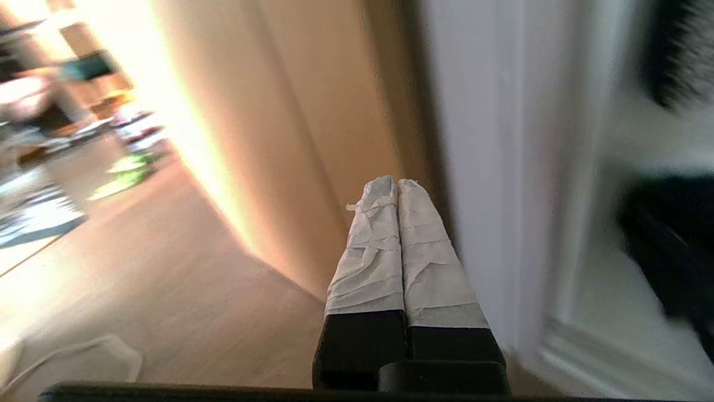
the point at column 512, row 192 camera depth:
46.4cm.
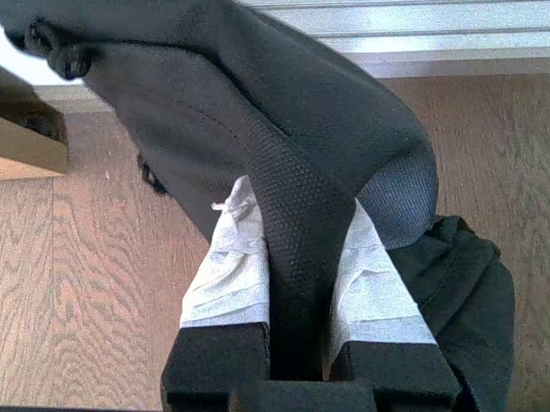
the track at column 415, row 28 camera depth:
52.5cm.
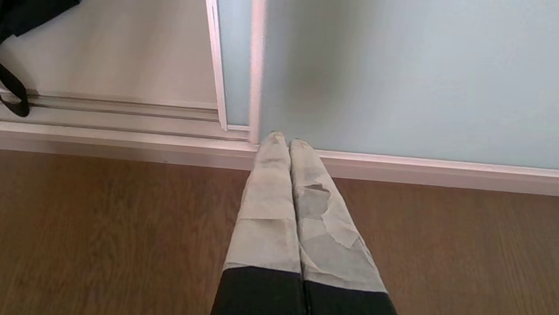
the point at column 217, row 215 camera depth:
70.3cm.
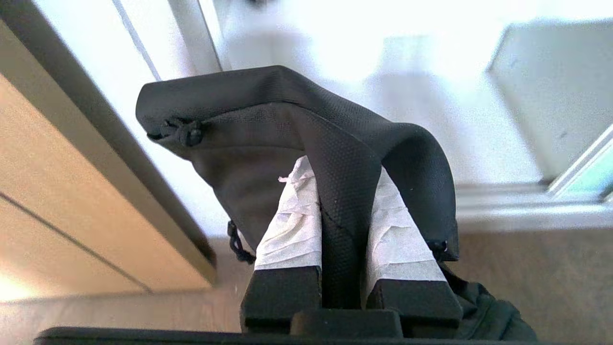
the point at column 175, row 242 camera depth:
53.2cm.
